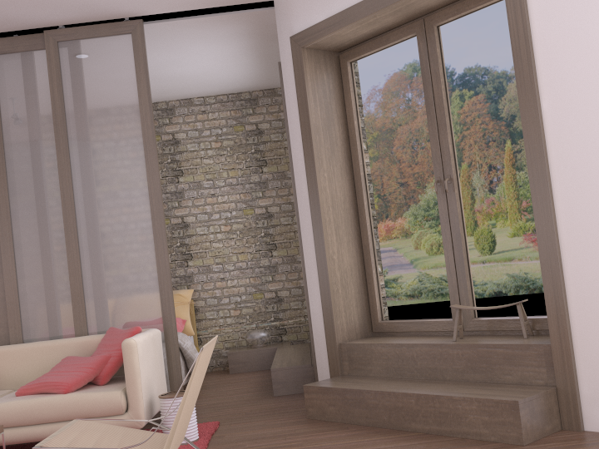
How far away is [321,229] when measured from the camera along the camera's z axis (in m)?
5.61

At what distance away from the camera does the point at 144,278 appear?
5.85 m

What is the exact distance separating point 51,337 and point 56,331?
0.07 meters

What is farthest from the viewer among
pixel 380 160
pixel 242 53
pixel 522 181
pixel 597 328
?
pixel 242 53

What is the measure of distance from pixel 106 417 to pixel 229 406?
61.8 inches

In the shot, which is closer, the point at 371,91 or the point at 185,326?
the point at 371,91

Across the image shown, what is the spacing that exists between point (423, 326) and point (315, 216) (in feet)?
3.79

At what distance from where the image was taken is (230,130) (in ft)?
28.8

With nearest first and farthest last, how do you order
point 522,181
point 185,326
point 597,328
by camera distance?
point 597,328
point 522,181
point 185,326

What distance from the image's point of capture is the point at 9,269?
19.3 feet

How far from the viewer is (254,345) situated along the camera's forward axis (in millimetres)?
8380

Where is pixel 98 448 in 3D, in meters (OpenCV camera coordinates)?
(-0.95, 1.06, 3.47)

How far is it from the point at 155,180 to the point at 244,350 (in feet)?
9.73

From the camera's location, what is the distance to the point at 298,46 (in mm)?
5709

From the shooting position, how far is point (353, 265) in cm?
576

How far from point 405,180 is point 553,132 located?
4.89 ft

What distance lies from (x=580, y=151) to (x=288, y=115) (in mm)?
2517

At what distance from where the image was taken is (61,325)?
19.3 feet

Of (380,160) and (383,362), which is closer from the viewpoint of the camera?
(383,362)

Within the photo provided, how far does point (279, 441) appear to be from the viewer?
4.66 m

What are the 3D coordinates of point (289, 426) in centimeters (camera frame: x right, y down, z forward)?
(-7, 140, 510)

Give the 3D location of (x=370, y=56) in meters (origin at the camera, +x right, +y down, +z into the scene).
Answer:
(0.55, -1.29, 5.67)

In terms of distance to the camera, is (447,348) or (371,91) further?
(371,91)
